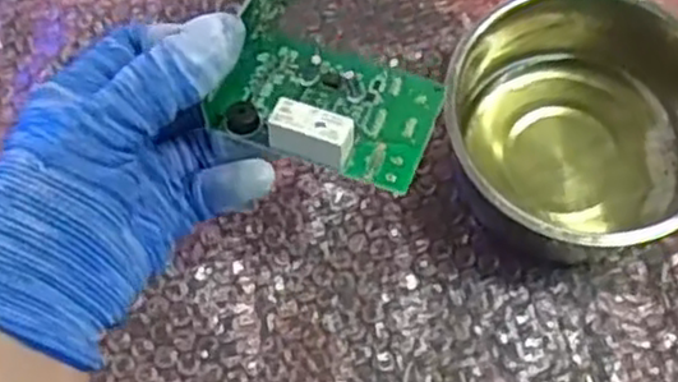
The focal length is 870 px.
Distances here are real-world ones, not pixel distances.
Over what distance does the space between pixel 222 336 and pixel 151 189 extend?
0.346 feet

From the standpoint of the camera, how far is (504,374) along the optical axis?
1.320 ft

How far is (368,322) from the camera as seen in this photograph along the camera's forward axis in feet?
1.352

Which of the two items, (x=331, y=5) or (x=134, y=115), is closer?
(x=134, y=115)

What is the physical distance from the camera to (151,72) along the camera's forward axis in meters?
0.288

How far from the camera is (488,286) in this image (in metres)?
0.415

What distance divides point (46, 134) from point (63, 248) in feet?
0.124

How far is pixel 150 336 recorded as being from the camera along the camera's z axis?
40.7 centimetres

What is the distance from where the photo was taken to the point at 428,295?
41.5 cm

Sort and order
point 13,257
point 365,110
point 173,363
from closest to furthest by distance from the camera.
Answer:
point 13,257
point 365,110
point 173,363

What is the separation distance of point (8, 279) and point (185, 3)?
0.213 metres

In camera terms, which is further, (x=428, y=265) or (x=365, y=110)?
(x=428, y=265)

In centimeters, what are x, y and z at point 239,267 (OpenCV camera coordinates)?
(-4.8, 3.7, 41.7)

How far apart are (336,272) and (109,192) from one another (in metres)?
0.158

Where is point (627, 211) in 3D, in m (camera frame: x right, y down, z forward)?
(0.140, 0.010, 0.419)

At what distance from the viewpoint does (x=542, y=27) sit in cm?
41.2

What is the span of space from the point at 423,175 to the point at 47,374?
0.715 feet

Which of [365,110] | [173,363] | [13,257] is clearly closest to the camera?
[13,257]

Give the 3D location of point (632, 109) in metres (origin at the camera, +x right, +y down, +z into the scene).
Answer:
(0.146, -0.041, 0.430)

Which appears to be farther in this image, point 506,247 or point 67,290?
point 506,247

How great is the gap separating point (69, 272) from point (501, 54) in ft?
0.761

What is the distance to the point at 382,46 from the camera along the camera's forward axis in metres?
0.458

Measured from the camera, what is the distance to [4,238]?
275mm
